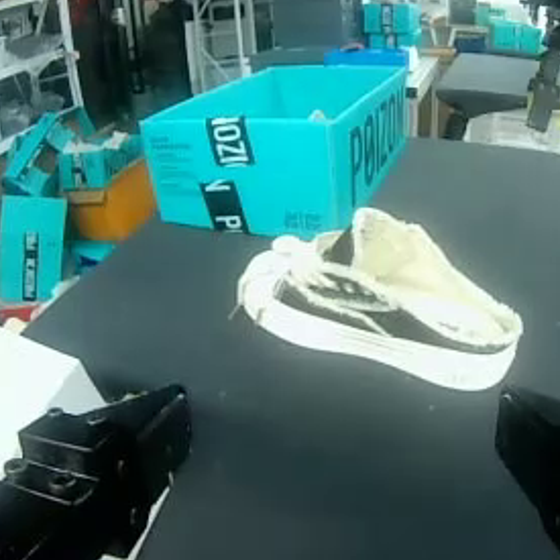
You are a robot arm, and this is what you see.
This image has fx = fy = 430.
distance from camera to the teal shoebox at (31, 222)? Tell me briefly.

Close to 46.7 in.

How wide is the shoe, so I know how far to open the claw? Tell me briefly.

4.6 in, roughly.

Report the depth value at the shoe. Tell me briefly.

12.0 in or so.

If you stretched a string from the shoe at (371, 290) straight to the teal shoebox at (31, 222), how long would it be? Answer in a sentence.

I get 54.2 in.

